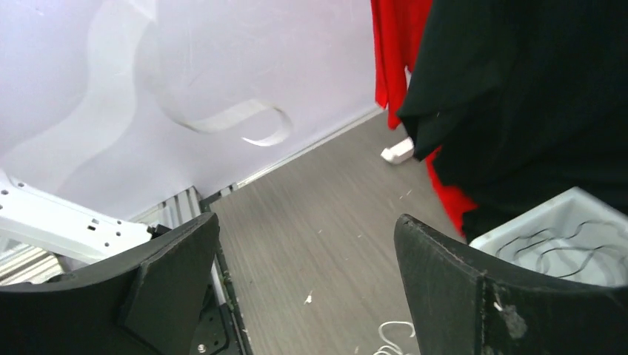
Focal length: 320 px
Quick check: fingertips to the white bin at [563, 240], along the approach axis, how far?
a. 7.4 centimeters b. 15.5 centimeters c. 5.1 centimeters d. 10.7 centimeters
d. 10.7 centimeters
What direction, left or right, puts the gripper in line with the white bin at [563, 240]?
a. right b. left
a. right
